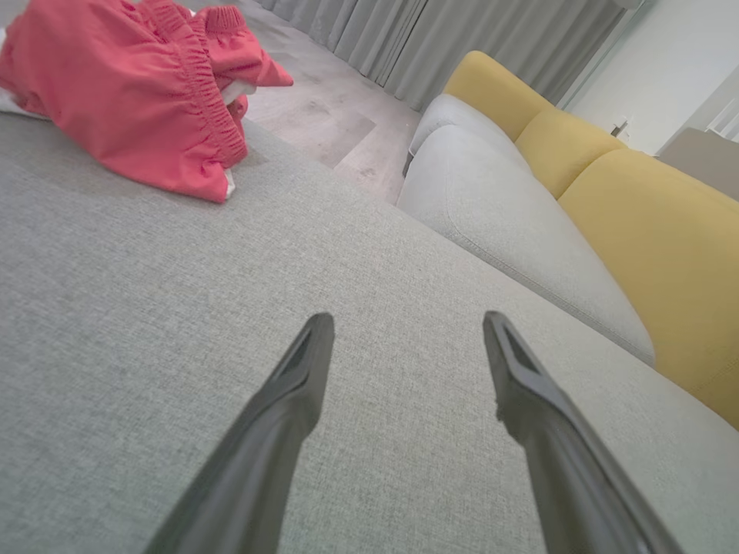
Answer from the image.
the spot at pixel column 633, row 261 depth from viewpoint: 96.7 cm
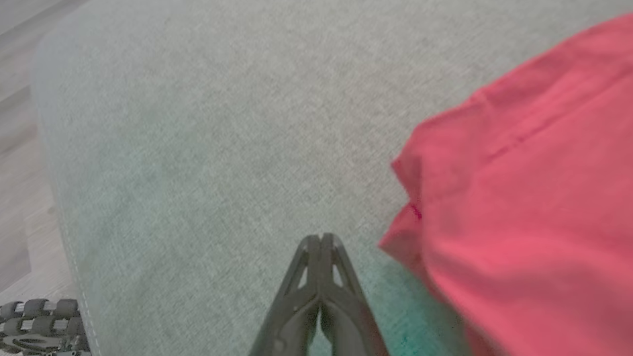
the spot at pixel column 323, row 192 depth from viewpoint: 15.6 cm
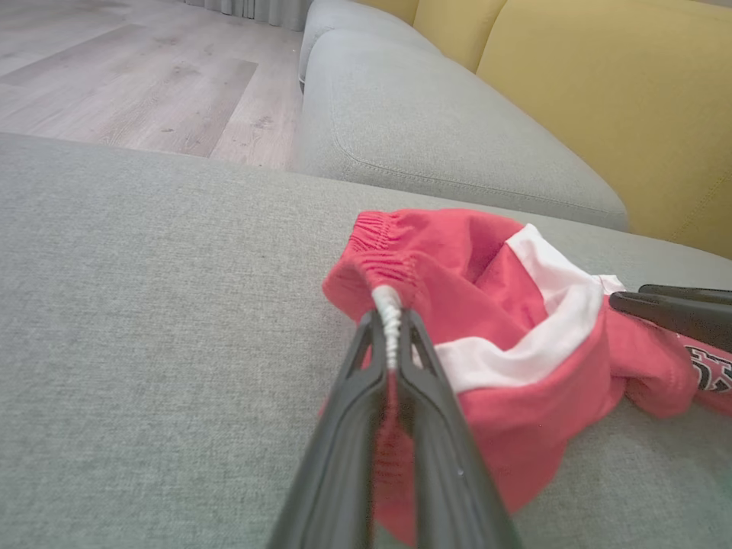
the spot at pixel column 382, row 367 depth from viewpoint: 8.0 cm
